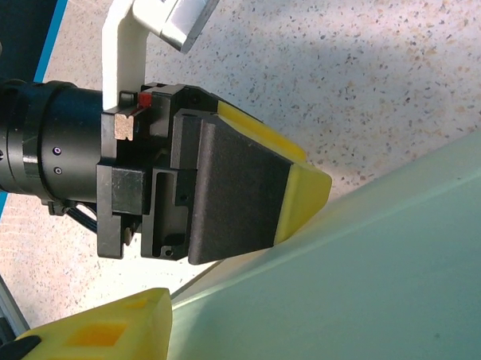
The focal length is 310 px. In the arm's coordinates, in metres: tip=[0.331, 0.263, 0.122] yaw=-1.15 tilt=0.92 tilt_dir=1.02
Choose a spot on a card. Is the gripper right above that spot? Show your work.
Card: at (353, 280)
Going straight down, the gripper lands at: (231, 303)
Error right in the image ~ 0.040 m
Error up in the image ~ 0.008 m
Image right, in the arm's axes = (cos(yaw), sin(yaw)) = (cos(-1.15), sin(-1.15)) = (0.408, -0.913)
Image up, in the arm's axes = (-sin(yaw), cos(yaw)) = (0.913, 0.408)
Move = error right * image right + error up * image up = 0.040 * (0.408, -0.913) + 0.008 * (0.913, 0.408) = (0.024, -0.033) m
Target = tip + move = (0.331, 0.263) + (0.024, -0.033) = (0.355, 0.230) m
Length of the move = sqrt(0.024**2 + (-0.033)**2) = 0.041 m
Lined up (within 0.02 m)? 0.041 >= 0.02, so no
